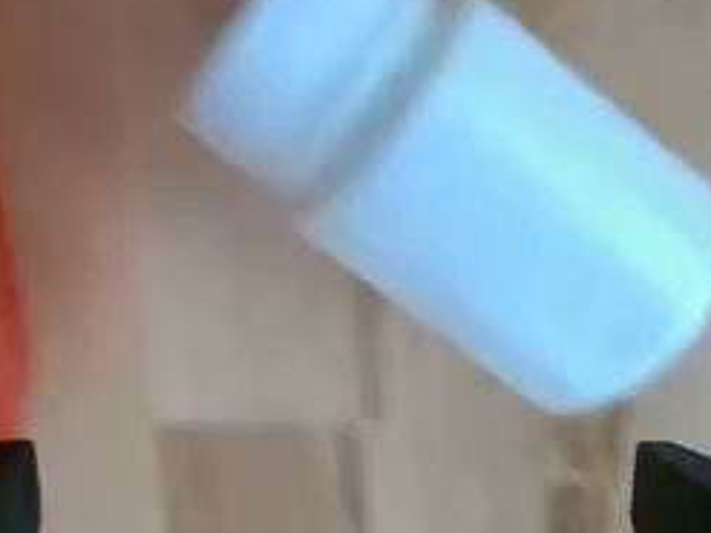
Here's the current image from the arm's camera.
**the depth at the white bottle @ <453, 159>?
A. 8.5 inches
B. 4.6 inches**
B

**Please, the length of the white bottle @ <453, 159>?
A. 0.3 inches
B. 0.7 inches
C. 1.4 inches
D. 2.8 inches**
D

**Does the white bottle @ <453, 159> fit in 0.6 inches of space side to side?
A. No
B. Yes**
A

